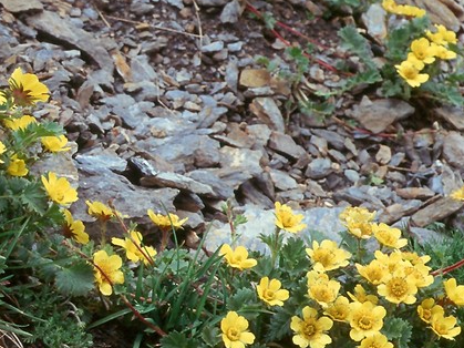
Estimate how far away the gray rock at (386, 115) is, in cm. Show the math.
Edges: (352, 108), (412, 113)
Actual size ~ 27.7 cm
Size in the image = sqrt((412 - 352)**2 + (113 - 108)**2) = 60 px
Focal length ~ 960 px
Distance from the camera = focal length * actual size / size in the image = 960 * 27.7 / 60 = 443.2 cm
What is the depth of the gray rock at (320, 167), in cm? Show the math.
Edges: (305, 171), (333, 171)
Actual size ~ 12.3 cm
Size in the image = 333 - 305 = 28 px
Distance from the camera = focal length * actual size / size in the image = 960 * 12.3 / 28 = 421.7 cm
